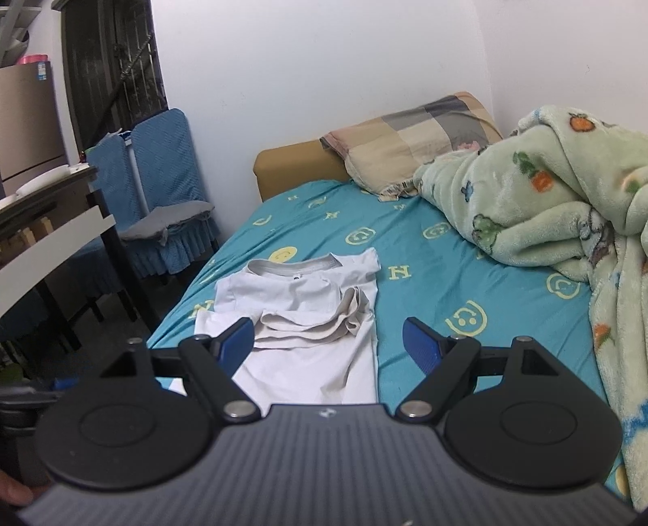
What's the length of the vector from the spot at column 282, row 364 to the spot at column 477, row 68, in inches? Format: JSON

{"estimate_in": 54.5}

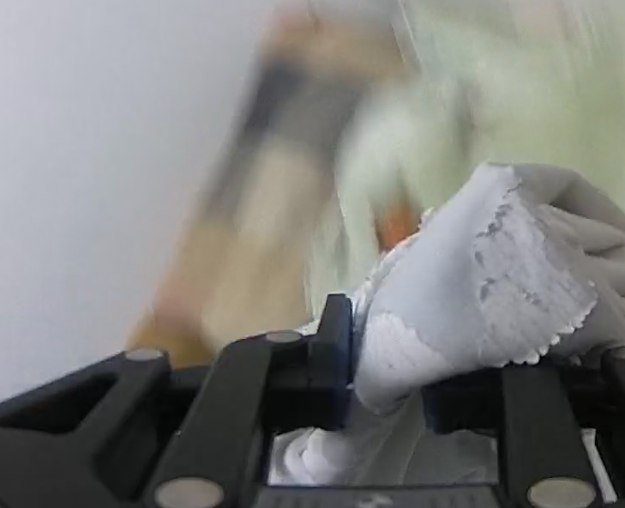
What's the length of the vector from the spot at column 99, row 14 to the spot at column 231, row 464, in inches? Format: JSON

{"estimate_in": 51.4}

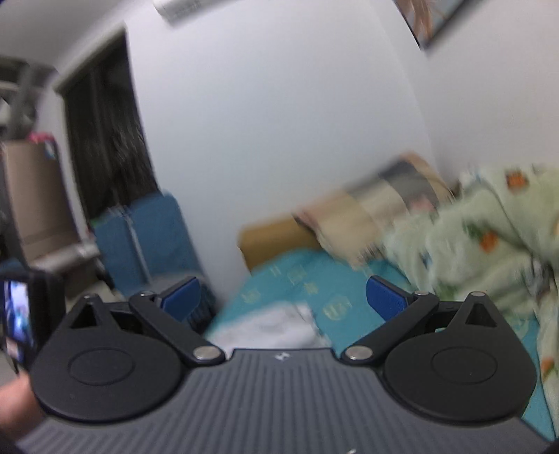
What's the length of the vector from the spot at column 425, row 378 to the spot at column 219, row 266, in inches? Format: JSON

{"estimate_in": 58.6}

